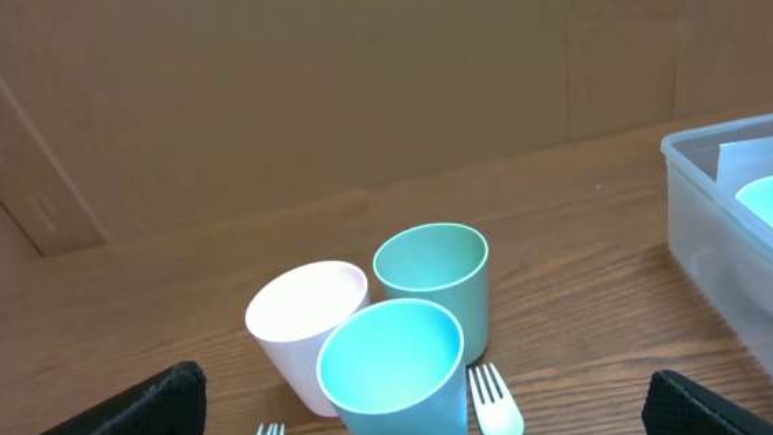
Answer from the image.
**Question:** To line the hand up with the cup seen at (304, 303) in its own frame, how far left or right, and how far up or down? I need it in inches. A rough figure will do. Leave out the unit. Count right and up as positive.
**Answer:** (-3, -4)

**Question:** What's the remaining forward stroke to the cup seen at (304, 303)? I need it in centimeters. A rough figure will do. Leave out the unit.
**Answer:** 18

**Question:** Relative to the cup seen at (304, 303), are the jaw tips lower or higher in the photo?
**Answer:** lower

